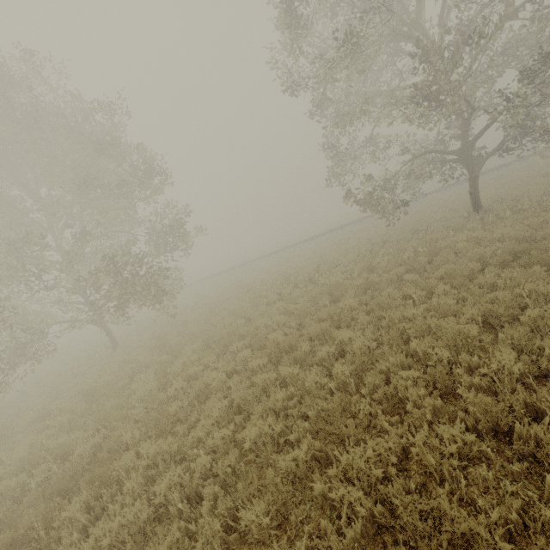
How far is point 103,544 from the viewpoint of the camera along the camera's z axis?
3.95 m

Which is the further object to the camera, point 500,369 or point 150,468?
point 150,468

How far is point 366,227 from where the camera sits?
24.4 metres

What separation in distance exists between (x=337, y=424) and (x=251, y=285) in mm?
15373

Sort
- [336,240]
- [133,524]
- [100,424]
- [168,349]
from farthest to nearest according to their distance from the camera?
[336,240] > [168,349] > [100,424] > [133,524]

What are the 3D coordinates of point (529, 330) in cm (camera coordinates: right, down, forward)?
(466, 101, 503)

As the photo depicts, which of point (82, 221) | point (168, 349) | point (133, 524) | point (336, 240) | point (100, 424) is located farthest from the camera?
point (336, 240)

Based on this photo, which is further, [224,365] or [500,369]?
[224,365]

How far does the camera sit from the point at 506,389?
13.5ft

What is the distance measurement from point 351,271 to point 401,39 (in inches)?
460

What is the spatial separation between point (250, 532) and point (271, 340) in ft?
16.1

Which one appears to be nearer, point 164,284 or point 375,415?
point 375,415

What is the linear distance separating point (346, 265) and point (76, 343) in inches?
1047

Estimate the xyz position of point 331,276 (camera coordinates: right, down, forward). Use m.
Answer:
(2.63, 0.06, 12.84)

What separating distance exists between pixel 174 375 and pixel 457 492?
8270 mm

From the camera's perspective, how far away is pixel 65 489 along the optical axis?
5602mm

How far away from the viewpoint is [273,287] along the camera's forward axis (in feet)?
54.3

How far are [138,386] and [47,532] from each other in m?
5.02

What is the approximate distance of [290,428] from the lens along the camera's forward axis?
5.25 metres

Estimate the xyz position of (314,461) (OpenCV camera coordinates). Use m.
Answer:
(0.65, 3.06, 4.50)

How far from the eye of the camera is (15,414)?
1212 cm

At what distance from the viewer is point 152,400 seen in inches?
319

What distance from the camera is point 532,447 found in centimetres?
317
